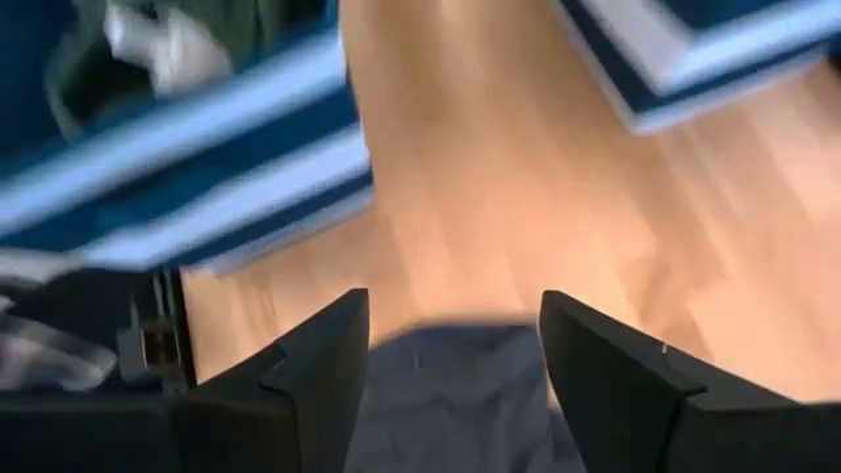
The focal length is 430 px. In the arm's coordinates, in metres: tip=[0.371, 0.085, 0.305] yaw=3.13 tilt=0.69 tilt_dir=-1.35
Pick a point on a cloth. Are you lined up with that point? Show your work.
Cloth: at (447, 381)
Where the gripper would land if it went straight down: (492, 356)
Gap right in the picture ≈ -0.043 m
Gap up in the picture ≈ -0.022 m
Picture right, in the arm's axes = (cos(yaw), sin(yaw)) = (cos(3.13), sin(3.13)) = (-1.000, 0.012)
Picture up, in the arm's axes = (-sin(yaw), cos(yaw)) = (-0.012, -1.000)
Move = gap right × picture right + gap up × picture up = -0.043 × (-1.000, 0.012) + (-0.022) × (-0.012, -1.000) = (0.043, 0.021) m
Goal = tip + move = (0.371, 0.085) + (0.043, 0.021) = (0.414, 0.106) m
Length of the move = √(0.043² + 0.021²) = 0.048 m
Lined up (within 0.02 m)? 0.048 ≥ 0.02, so no
